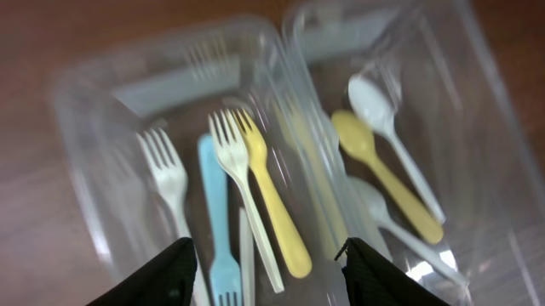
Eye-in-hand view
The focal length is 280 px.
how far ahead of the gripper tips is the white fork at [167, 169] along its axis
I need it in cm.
Approx. 13.9 cm.
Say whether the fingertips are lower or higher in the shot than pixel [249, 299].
The fingertips are higher in the shot.
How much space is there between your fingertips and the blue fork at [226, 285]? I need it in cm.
The fingertips are 16.9 cm from the blue fork at [226, 285].
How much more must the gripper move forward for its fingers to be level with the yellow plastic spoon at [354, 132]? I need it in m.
About 0.171 m, forward only.
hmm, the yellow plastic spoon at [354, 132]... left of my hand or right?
It's right for the yellow plastic spoon at [354, 132].
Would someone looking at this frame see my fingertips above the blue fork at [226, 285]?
Yes.
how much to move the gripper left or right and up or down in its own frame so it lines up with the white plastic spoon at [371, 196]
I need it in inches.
In the gripper's own frame, pointing the fingers straight at the white plastic spoon at [371, 196] calls for a shift of 3.7 in to the right and 3.2 in down.
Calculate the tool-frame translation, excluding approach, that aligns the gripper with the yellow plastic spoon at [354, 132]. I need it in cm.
The sideways and vertical offset from the gripper's axis to the yellow plastic spoon at [354, 132] is 7.7 cm to the right and 2.3 cm down.
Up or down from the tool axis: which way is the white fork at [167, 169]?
To aim directly at the white fork at [167, 169], the end effector must shift, in its own frame, down.
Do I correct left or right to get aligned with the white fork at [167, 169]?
Left.
